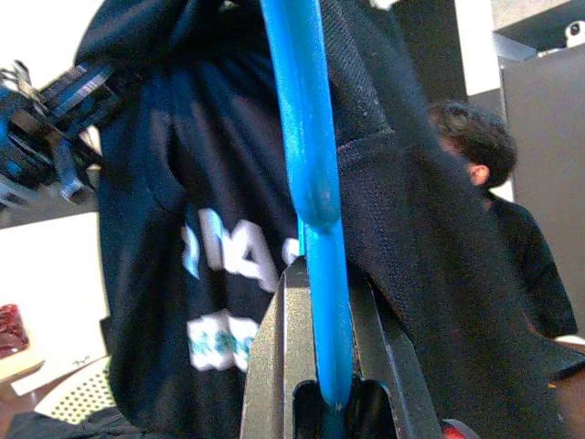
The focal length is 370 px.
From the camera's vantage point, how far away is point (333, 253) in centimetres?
6.0

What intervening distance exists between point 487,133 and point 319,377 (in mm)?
883

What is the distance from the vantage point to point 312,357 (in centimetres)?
6.6

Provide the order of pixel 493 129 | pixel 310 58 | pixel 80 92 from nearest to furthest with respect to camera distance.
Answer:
pixel 310 58
pixel 80 92
pixel 493 129

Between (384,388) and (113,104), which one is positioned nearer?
(384,388)

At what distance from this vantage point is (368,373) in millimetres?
64

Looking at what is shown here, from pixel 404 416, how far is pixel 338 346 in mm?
15

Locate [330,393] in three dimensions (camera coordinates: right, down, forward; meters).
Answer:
(0.006, 0.032, 0.064)

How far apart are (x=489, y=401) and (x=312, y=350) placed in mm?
76

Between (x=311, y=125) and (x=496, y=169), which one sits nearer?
(x=311, y=125)

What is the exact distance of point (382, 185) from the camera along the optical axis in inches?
3.61

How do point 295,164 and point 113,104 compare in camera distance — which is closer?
point 295,164

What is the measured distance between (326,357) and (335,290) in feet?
0.040

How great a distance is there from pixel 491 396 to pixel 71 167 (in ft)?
0.737

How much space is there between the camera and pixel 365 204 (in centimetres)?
9.1

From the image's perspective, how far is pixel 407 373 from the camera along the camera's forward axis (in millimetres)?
66

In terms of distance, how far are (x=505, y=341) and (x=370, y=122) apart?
0.070 metres

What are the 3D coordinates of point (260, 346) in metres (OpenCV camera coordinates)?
(-0.007, 0.026, 0.071)

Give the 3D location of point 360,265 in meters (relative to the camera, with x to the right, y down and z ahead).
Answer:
(0.016, 0.013, 0.088)

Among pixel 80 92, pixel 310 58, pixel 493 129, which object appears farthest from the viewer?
pixel 493 129

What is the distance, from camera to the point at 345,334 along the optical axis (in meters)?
0.062

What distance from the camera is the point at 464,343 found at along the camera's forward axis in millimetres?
106

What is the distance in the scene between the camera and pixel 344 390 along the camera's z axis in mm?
64
